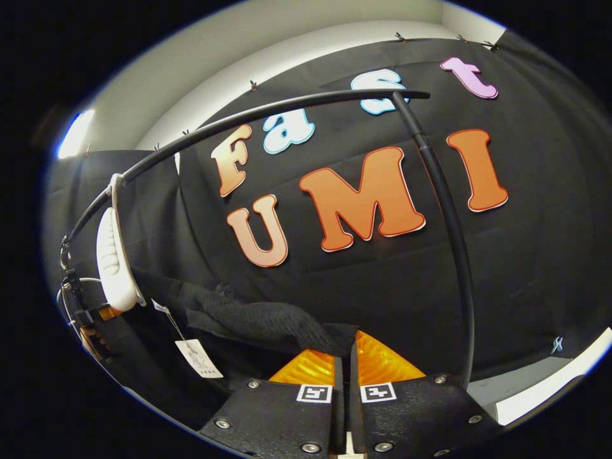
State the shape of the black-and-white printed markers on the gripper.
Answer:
square
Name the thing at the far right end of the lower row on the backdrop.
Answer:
an orange letter I
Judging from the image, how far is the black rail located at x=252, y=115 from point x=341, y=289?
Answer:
About 69 centimetres.
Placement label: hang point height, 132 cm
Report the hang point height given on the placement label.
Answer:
The hang point height is 132 cm.
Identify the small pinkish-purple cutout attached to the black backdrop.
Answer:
It is a lowercase letter t.
